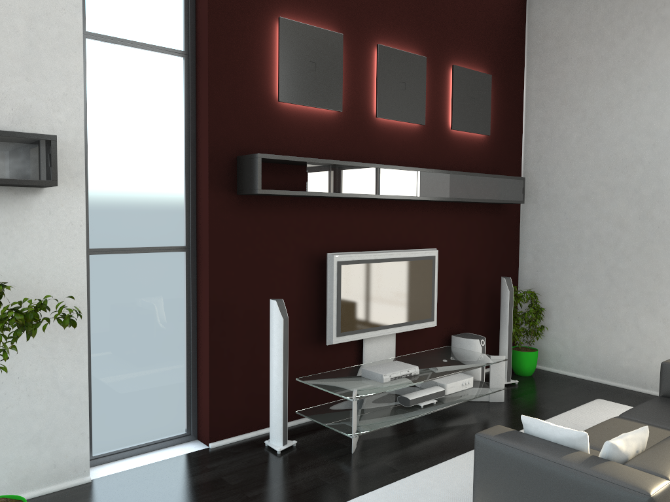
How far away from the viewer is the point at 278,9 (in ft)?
15.5

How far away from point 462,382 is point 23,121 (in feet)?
14.1

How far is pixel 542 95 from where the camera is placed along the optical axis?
688 cm

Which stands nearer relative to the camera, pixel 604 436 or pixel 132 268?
pixel 604 436

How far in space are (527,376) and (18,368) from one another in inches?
205

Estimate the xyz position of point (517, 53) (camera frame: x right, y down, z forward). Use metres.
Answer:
(2.18, -2.36, 6.93)

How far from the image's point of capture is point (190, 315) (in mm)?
4608

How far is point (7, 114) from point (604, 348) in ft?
19.9

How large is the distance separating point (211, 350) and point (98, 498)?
1268 mm

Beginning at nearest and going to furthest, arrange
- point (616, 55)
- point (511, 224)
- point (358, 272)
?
point (358, 272) → point (616, 55) → point (511, 224)

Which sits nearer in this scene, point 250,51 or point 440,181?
point 250,51

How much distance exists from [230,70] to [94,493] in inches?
124

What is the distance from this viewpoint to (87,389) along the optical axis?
392cm

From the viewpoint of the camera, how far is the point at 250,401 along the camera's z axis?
477cm

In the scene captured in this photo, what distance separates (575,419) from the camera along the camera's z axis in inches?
206

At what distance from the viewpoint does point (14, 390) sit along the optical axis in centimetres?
363

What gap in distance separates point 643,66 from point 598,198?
4.66 ft

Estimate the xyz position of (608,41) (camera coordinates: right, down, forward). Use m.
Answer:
(2.96, -2.27, 6.27)

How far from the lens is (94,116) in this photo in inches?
160

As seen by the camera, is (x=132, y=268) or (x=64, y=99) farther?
(x=132, y=268)

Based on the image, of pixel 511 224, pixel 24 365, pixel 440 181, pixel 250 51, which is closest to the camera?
pixel 24 365

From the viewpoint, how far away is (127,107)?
13.8ft

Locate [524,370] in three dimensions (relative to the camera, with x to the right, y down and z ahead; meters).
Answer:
(2.16, 1.37, 6.62)
